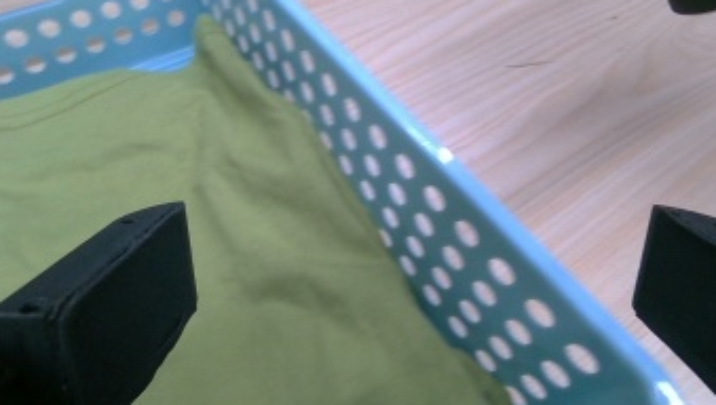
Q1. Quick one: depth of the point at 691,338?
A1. 77 mm.

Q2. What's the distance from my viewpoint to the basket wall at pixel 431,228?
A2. 153 mm.

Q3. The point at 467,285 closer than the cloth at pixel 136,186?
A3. Yep.

